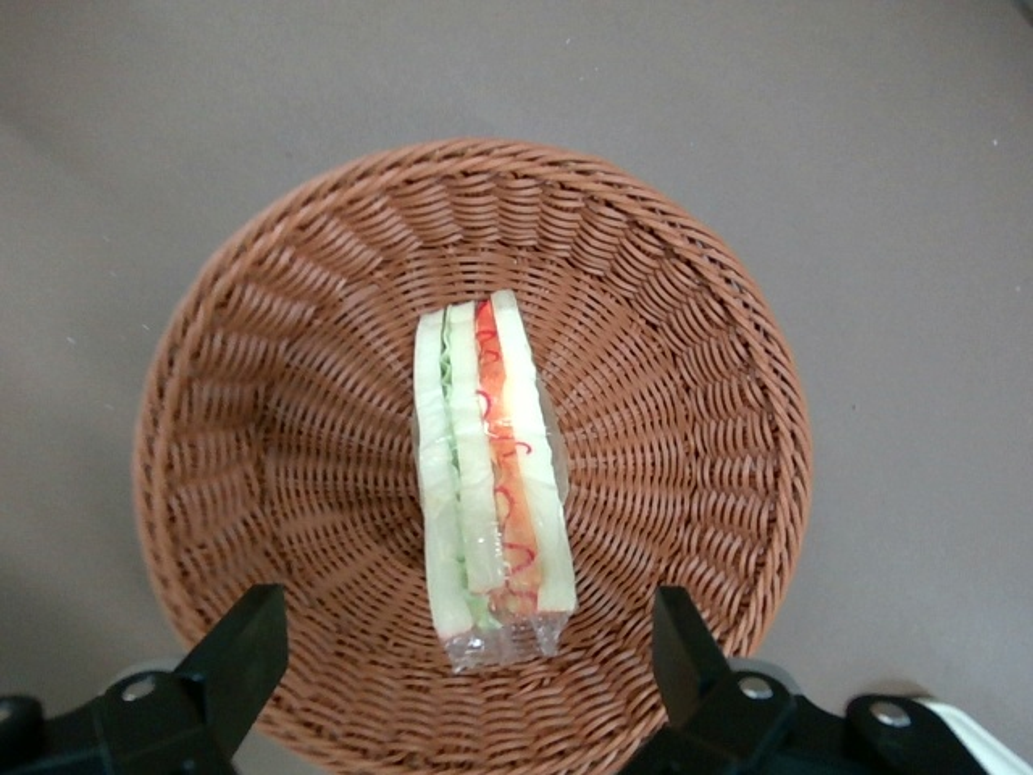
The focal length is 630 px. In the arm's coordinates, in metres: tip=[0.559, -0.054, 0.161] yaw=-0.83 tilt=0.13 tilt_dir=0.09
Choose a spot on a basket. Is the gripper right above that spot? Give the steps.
Basket: pixel (278, 469)
Where the gripper would land: (473, 543)
Error right in the image ~ -0.095 m
Error up in the image ~ 0.008 m
Image right, in the arm's axes = (cos(yaw), sin(yaw)) = (cos(-0.83), sin(-0.83)) = (0.675, -0.738)
Image up, in the arm's axes = (-sin(yaw), cos(yaw)) = (0.738, 0.675)
Move = error right * image right + error up * image up = -0.095 * (0.675, -0.738) + 0.008 * (0.738, 0.675) = (-0.058, 0.076) m
New position = tip + move = (0.559, -0.054) + (-0.058, 0.076) = (0.501, 0.022) m
Length of the move = sqrt((-0.058)**2 + 0.076**2) = 0.096 m
Lined up (within 0.02 m)? 0.096 >= 0.02, so no
